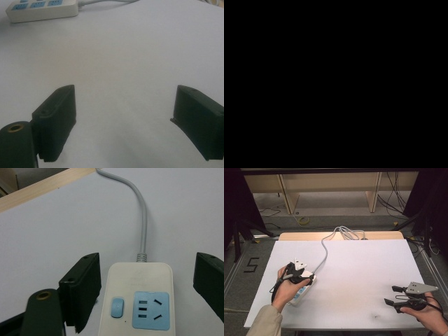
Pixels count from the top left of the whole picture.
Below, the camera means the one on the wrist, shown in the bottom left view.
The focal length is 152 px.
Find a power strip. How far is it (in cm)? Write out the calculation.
Pixel: (139, 283)
Endpoints: (104, 299), (173, 299)
Apparent size = 173 − 104 = 69 px
Real size ≈ 7.0 cm
Distance = focal length × real size ÷ apparent size = 152 × 7.0 ÷ 69 = 15.4 cm
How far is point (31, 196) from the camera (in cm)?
32.7
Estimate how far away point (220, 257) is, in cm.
19.2
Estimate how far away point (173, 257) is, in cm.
20.0
